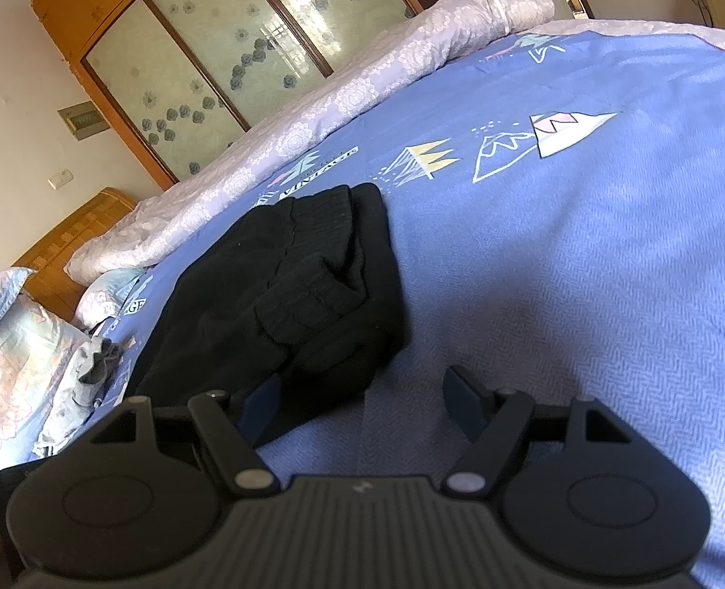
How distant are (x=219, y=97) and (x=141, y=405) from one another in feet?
7.68

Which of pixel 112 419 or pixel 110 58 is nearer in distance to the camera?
pixel 112 419

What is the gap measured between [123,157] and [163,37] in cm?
82.3

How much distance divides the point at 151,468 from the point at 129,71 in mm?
2604

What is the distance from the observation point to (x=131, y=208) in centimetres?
166.5

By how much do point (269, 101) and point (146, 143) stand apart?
91.7cm

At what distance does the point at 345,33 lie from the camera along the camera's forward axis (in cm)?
166.4

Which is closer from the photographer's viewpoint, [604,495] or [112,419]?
[604,495]

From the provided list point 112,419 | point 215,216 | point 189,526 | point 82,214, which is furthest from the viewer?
point 82,214

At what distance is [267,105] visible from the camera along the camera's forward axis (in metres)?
1.94

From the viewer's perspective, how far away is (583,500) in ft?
0.15

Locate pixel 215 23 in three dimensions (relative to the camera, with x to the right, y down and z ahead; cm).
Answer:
(-88.3, -163.6, 155.9)

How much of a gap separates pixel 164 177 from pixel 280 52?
3.773 feet

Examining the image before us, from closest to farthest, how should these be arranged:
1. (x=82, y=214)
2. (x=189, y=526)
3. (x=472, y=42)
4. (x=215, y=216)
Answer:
(x=189, y=526)
(x=472, y=42)
(x=215, y=216)
(x=82, y=214)

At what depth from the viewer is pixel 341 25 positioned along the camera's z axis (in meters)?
1.63

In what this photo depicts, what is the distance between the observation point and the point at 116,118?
1718 millimetres

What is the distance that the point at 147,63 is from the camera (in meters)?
1.61

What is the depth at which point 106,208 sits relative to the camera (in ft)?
4.96

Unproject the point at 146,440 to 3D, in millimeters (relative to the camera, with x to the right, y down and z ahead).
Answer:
(-46, 31, 61)

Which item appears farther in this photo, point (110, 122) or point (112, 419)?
point (110, 122)

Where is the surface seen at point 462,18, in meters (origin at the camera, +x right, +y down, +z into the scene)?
(0.237, -0.657, 0.640)

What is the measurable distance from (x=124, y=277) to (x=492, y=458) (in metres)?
1.33

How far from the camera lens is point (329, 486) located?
0.182 ft
